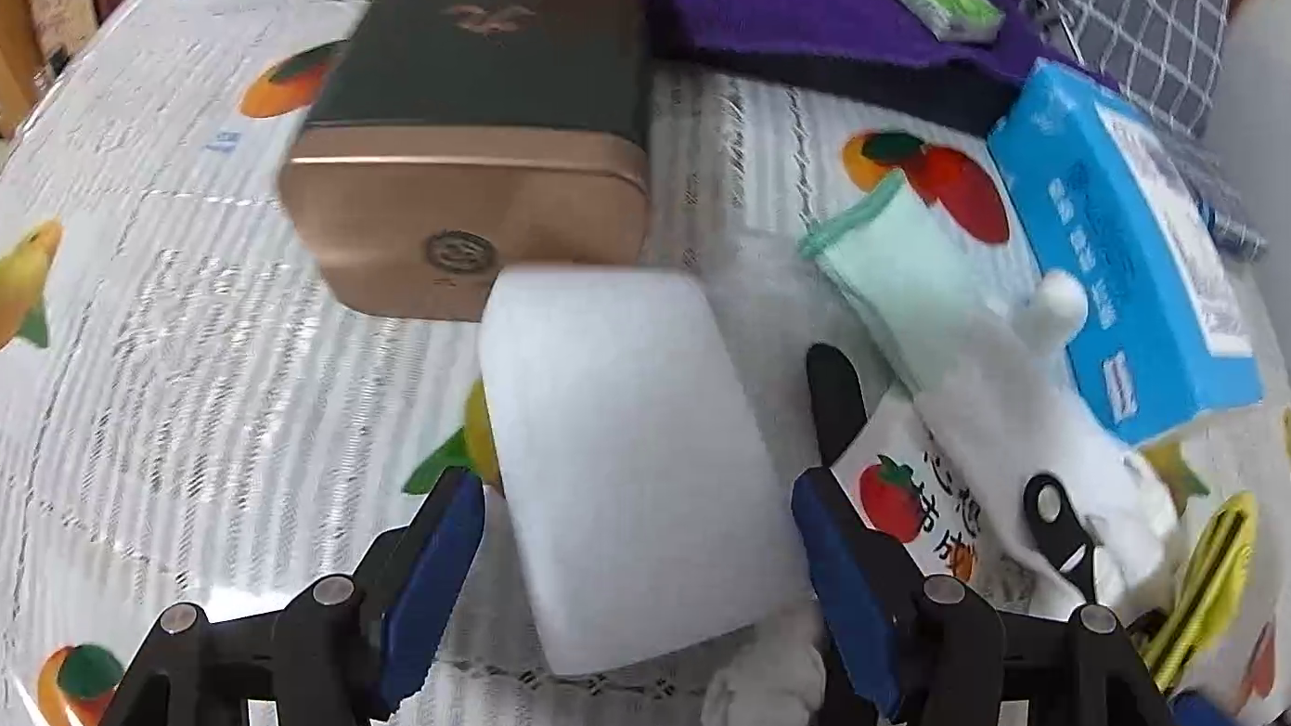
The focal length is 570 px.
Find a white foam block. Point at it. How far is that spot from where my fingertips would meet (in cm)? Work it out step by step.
Where the fingertips would meet: at (636, 479), depth ≈ 13.1 cm
White foam block: at (649, 508), depth ≈ 10.4 cm
Forward = object depth − fingertip depth = 10.4 − 13.1 = -2.7 cm
Right of the fingertips ≈ 0.2 cm
Down from the fingertips ≈ -0.1 cm
Distance = √(forward² + right² + down²) = √((-2.7)² + 0.2² + (-0.1)²) = 2.7 cm
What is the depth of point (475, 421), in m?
0.139
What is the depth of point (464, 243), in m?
0.119
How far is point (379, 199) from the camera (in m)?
0.105
